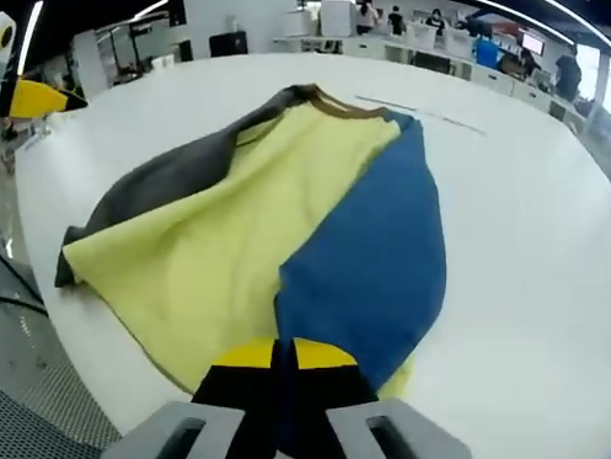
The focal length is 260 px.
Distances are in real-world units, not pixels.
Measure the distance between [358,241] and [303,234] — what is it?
0.044 meters

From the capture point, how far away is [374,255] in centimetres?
16.9

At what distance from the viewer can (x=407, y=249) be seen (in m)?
0.173

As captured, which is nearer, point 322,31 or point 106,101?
point 106,101

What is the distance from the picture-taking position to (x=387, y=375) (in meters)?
0.120

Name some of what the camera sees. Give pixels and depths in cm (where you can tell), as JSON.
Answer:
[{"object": "garment", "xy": [266, 213], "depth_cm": 21.6}, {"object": "white table", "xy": [536, 250]}]

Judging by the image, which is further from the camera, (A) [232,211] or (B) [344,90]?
(B) [344,90]

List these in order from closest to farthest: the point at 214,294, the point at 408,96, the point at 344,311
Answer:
the point at 344,311 < the point at 214,294 < the point at 408,96

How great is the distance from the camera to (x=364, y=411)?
65mm

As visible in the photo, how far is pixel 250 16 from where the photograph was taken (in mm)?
2028

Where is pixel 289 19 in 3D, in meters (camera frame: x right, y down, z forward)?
(-0.111, -2.088, 1.968)

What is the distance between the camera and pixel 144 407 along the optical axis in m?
0.106

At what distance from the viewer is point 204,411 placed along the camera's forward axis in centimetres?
6.1

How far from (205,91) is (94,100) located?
1.081m

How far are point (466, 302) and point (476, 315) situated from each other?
0.042 feet

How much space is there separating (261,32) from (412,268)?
3060 mm

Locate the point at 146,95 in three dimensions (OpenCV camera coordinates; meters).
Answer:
(-0.531, -0.459, 0.680)

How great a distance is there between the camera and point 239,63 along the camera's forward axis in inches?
34.91
